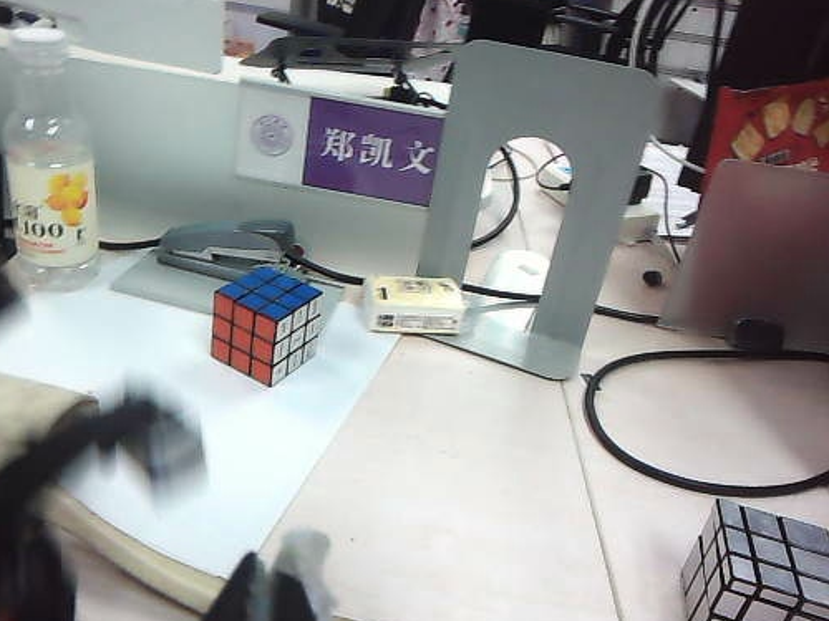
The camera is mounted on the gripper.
Up or down, and how much, to bring the fingers in line with the cube at (763, 580) in the wrist camera picture?

Approximately 9.1 inches down.

From the wrist camera view, is the cube at (763, 580) on the gripper's left side? (yes/no)

no

Give the depth of the cube at (763, 580) relative to the camera.

It's roughly 14.1 inches from the lens.

